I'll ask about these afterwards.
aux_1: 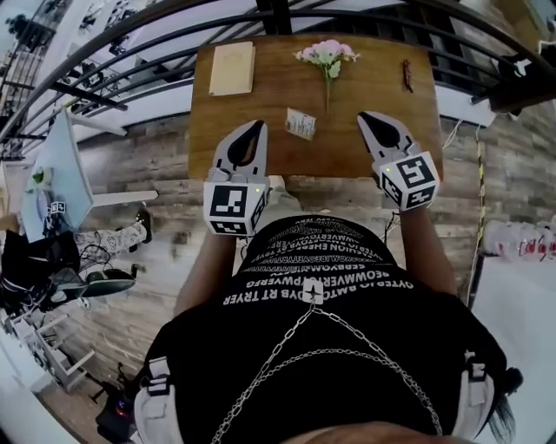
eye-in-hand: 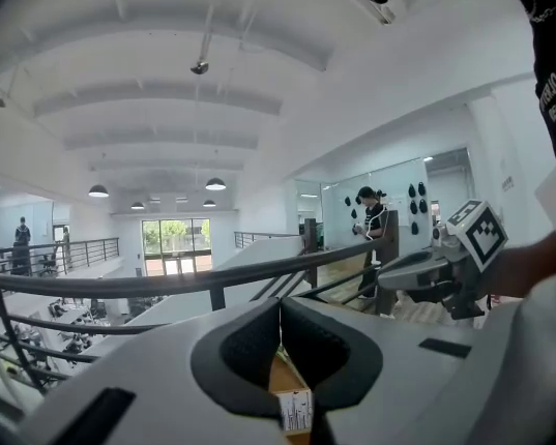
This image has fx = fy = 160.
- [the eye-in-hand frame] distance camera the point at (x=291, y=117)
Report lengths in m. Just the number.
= 2.71
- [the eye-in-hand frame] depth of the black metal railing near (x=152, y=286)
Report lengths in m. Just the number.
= 0.49
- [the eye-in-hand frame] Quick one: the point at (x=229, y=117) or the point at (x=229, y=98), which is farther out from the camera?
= point at (x=229, y=117)
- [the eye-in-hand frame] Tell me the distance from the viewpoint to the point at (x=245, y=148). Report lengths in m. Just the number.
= 4.21
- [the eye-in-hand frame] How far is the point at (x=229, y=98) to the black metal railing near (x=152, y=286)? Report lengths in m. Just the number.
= 3.38
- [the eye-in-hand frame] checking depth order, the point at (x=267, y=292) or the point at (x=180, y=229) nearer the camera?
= point at (x=267, y=292)
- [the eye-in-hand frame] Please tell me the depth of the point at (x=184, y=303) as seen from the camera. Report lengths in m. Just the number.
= 1.75
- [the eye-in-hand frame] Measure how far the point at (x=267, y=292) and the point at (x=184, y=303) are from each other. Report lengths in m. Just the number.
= 1.18
